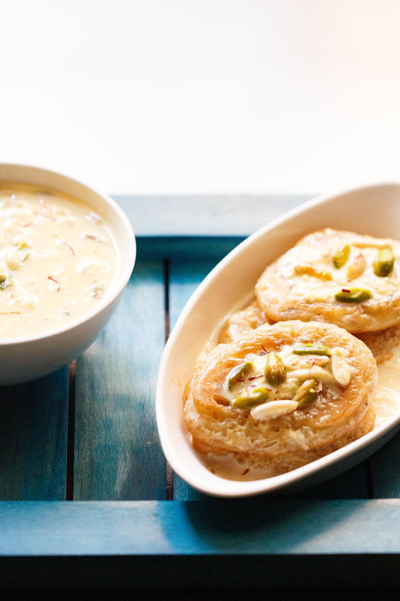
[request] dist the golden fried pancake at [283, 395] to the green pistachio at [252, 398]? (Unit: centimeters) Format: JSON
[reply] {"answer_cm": 1.2}
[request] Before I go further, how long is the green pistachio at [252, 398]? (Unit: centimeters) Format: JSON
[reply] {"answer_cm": 1.4}
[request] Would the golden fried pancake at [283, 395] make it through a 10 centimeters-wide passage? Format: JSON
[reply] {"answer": true}
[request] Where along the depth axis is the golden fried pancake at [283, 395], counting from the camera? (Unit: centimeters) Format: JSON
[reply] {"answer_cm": 40.7}
